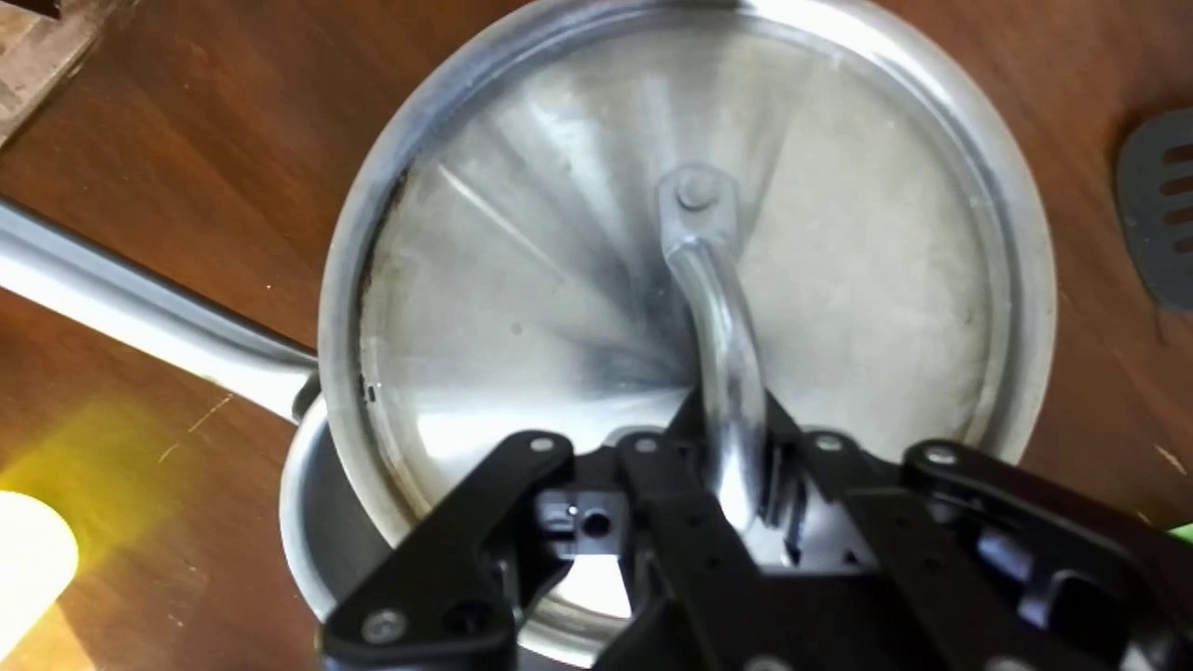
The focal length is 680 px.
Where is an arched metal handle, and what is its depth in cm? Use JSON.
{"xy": [697, 189], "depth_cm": 16.5}
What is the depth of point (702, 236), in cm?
16.5
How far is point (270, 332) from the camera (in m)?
0.22
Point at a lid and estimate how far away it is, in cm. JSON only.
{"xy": [519, 324], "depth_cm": 17.3}
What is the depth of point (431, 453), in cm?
17.8
